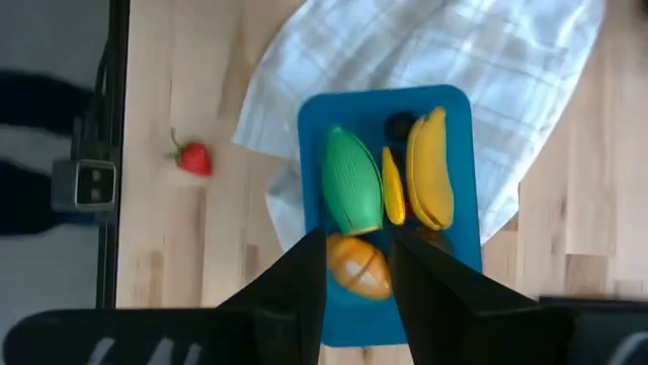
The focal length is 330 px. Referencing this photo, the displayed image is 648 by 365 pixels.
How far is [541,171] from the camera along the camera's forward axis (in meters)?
0.312

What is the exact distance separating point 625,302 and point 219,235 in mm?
395

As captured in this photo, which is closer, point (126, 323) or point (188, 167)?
point (126, 323)

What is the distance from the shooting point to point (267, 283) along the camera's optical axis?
0.067m

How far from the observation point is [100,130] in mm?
337

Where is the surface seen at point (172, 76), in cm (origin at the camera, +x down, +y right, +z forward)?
(-11.2, -16.5, 34.2)

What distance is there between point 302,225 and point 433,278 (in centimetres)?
23.8

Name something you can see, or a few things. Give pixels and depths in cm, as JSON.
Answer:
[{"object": "yellow banana", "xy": [431, 168], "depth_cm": 26.8}, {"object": "green fruit", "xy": [352, 183], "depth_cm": 26.3}, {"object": "tupperware", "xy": [319, 120], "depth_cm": 26.1}, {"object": "orange wedge", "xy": [358, 266], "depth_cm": 27.1}]

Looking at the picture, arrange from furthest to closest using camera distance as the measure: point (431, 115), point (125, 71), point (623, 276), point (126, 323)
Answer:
point (125, 71) > point (623, 276) > point (431, 115) > point (126, 323)

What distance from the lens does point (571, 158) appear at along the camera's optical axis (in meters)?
0.309

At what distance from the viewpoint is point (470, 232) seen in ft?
0.817

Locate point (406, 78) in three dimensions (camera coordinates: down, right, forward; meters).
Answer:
(-0.097, 0.070, 0.304)

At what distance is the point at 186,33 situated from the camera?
34.1 centimetres

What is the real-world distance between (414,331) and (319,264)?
0.029m

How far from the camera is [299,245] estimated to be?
0.088 metres

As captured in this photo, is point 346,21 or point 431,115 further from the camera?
point 346,21

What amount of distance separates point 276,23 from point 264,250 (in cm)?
23.1

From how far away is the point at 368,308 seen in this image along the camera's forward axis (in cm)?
27.2
